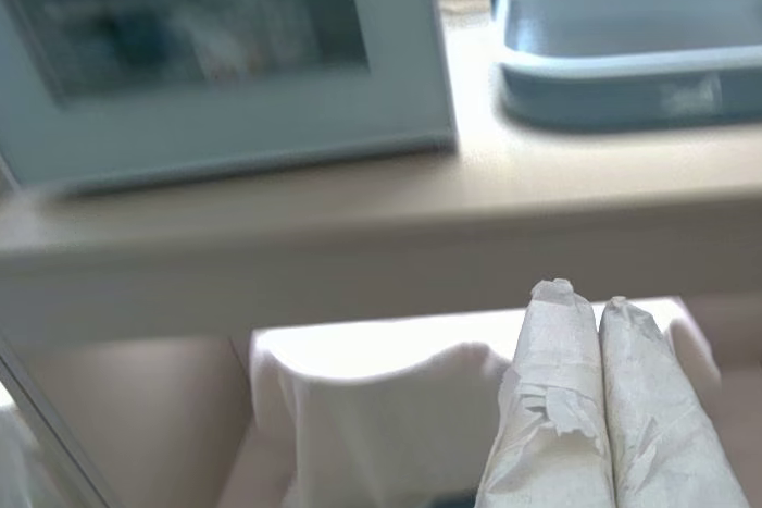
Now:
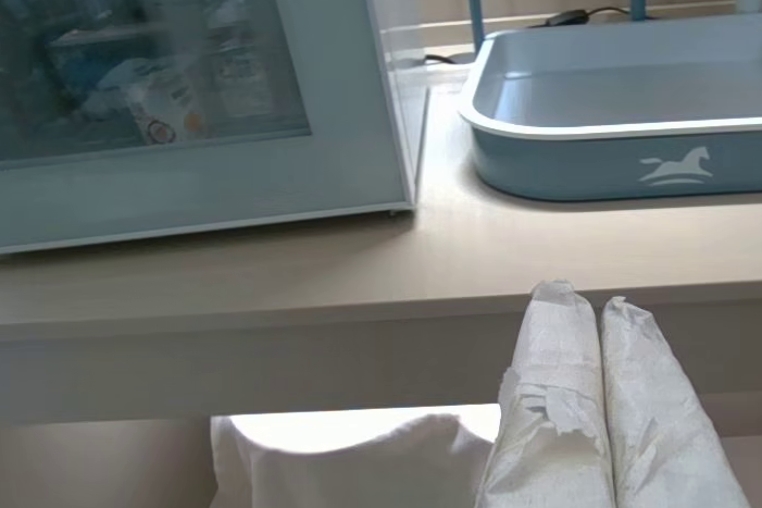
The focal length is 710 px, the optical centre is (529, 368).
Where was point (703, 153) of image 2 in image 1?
[712, 84]
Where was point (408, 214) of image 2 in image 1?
[450, 146]
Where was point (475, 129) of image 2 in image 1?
[505, 71]
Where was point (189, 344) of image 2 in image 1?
[263, 259]
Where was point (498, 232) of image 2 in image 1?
[532, 157]
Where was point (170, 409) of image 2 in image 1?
[239, 324]
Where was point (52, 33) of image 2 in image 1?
out of view
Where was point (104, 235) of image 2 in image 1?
[173, 167]
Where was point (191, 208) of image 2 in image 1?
[253, 140]
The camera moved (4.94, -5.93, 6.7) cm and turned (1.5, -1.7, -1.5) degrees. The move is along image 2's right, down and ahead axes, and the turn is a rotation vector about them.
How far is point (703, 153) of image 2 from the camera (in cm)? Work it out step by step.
Match in image 1: (712, 84)
Lens distortion: small
With the camera's turn undone = (712, 84) rotated by (-1.5, 1.7, 1.5) degrees = (740, 108)
Parallax in y = 108 - 153 = -45 px
Pixels from centre = 108 - 368 = -260 px
Depth = (focal length · move down - pixels from centre · move ahead) / parallax = (710 · (-5.93) - (-260) · 6.7) / (-45) = (-4210.3 - (-1742)) / (-45) = -2468.3 / (-45) = 54.9 cm
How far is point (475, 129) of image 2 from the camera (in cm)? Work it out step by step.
Match in image 1: (505, 71)
Lens distortion: small
With the camera's turn undone = (505, 71) rotated by (-1.5, 1.7, 1.5) degrees = (534, 92)
Parallax in x = 534 - 475 = 59 px
Pixels from centre = 534 - 529 = 5 px
Depth = (focal length · move right - pixels from centre · move ahead) / parallax = (710 · 4.94 - 5 · 6.7) / 59 = (3507.4 - 33.5) / 59 = 3473.9 / 59 = 58.9 cm
